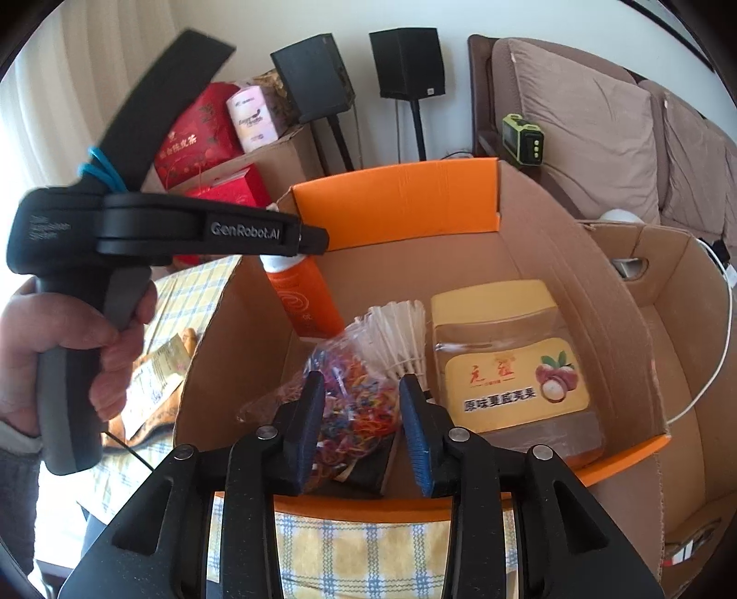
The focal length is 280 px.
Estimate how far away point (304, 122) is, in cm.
60.6
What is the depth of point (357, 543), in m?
0.135
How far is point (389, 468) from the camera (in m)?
0.154
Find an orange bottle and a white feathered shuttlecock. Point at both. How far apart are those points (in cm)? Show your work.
Orange bottle: at (288, 271), depth ≈ 17.2 cm
White feathered shuttlecock: at (392, 337), depth ≈ 17.8 cm
Offset across the image ≈ 7.8 cm
Depth offset = 17.8 − 17.2 = 0.6 cm
Total distance = √(offset across the image² + depth offset²) = √(7.8² + 0.6²) = 7.8 cm
